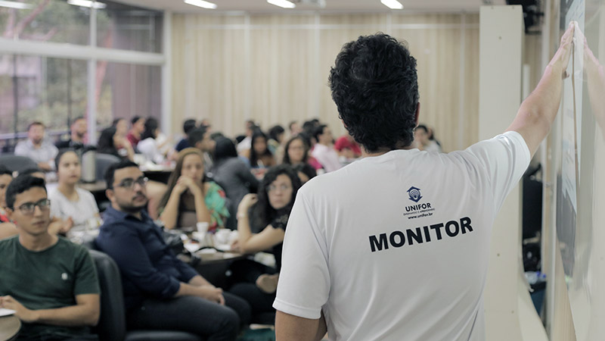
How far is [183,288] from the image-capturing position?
4.32 meters

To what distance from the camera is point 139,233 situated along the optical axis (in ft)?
14.0

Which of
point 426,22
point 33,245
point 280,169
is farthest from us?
point 426,22

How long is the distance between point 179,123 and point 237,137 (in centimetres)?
338

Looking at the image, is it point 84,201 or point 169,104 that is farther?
point 169,104

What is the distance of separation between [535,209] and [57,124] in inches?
321

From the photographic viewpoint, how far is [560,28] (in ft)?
9.61

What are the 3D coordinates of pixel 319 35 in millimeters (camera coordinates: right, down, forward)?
(344, -2711, 14477)

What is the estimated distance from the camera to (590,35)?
152 cm

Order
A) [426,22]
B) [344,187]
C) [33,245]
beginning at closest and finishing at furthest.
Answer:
[344,187] → [33,245] → [426,22]

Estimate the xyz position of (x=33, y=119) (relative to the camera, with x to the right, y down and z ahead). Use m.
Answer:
(-4.17, -0.79, 11.12)

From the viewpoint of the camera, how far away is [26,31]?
429 inches

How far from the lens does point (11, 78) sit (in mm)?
10672

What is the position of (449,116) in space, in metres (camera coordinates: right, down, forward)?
(2.87, -1.06, 14.00)

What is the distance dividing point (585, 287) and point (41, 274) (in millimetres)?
2834

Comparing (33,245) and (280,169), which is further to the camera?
(280,169)

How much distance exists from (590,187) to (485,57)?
199 centimetres

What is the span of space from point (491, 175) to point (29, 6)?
1051 cm

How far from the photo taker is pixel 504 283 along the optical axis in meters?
3.50

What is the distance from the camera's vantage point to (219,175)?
7512mm

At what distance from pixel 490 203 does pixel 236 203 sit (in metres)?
5.96

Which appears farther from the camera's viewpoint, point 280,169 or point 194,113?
point 194,113

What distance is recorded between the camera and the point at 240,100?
49.2ft
